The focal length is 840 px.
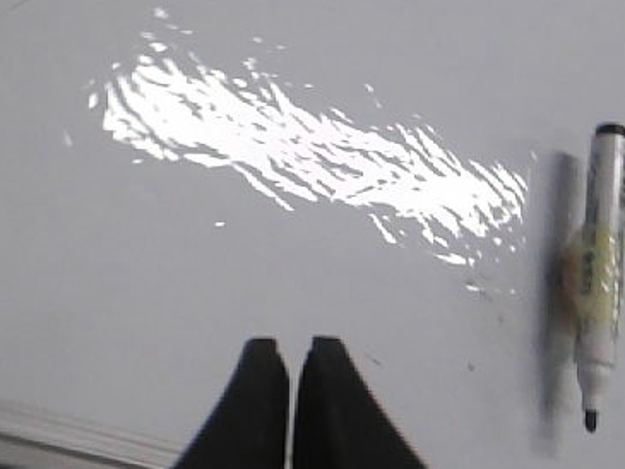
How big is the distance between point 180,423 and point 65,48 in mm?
136

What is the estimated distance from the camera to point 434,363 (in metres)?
0.331

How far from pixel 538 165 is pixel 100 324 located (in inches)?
7.98

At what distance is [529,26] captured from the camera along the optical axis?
15.36 inches

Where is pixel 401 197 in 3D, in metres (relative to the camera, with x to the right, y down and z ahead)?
(0.036, -0.015, 0.340)

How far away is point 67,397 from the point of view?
0.273 metres

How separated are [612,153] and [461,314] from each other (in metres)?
0.097

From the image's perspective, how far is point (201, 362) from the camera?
0.962 feet

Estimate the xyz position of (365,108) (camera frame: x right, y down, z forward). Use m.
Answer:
(0.022, -0.051, 0.343)

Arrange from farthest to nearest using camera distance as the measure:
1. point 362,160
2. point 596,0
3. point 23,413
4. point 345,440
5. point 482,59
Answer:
point 596,0 → point 482,59 → point 362,160 → point 23,413 → point 345,440

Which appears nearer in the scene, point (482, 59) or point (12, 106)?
point (12, 106)

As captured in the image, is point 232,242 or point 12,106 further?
point 232,242

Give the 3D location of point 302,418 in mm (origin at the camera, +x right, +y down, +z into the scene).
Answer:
(-1, 21, 100)

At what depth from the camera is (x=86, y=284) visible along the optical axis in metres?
0.282

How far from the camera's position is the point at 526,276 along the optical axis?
357 mm

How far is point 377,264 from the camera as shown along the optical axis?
33.0 centimetres

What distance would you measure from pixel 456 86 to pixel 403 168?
50 millimetres

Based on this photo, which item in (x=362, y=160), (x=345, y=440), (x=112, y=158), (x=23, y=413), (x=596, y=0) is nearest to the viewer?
(x=345, y=440)

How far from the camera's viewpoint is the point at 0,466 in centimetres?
26.1

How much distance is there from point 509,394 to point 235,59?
6.68 inches

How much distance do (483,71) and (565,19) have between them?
6.1 cm

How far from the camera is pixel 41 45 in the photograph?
0.954 feet

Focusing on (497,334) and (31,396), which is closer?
(31,396)
